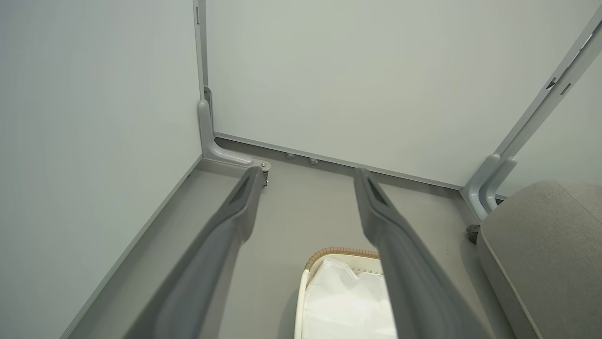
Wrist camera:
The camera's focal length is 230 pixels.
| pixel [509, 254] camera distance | 53.5cm |
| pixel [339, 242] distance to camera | 67.0cm |
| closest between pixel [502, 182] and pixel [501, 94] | pixel [501, 94] |
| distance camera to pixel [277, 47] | 64.0cm |
